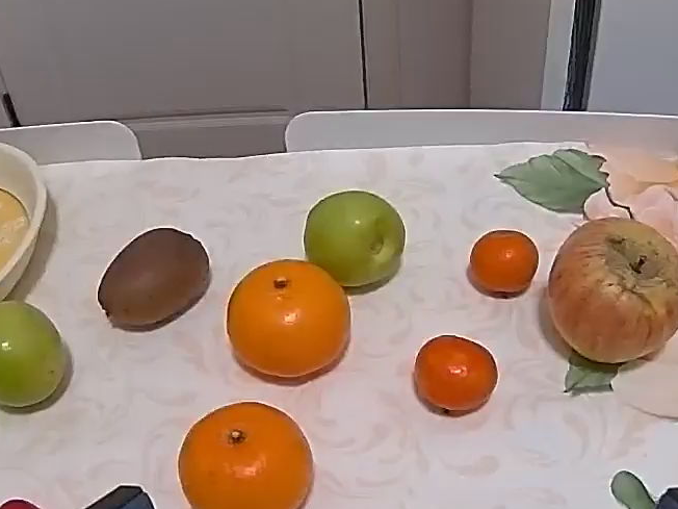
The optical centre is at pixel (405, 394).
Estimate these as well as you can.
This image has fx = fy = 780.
<question>Please state where the kiwi is relative to the camera as three numbers (x, y, z) in inches, using axes x right, y down, z forward.</question>
<answer>(-5.1, -0.7, 15.7)</answer>
<question>Relative to the camera, what is the 3D location of the large russet apple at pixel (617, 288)? Give three values in inches along the axes x right, y down, z forward.</question>
<answer>(4.0, -0.5, 13.7)</answer>
